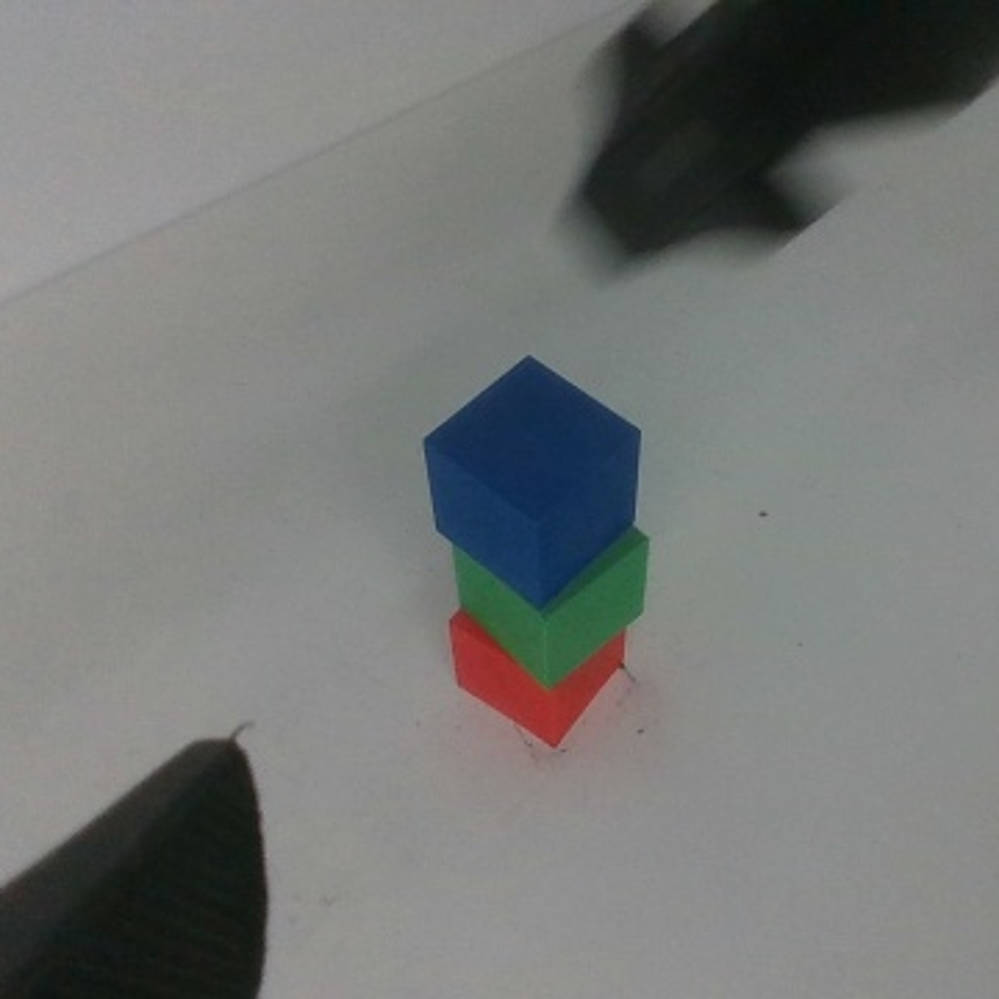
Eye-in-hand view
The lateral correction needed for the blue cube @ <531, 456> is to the left.
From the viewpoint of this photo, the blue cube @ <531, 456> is three hundred ninety-eight millimetres away.
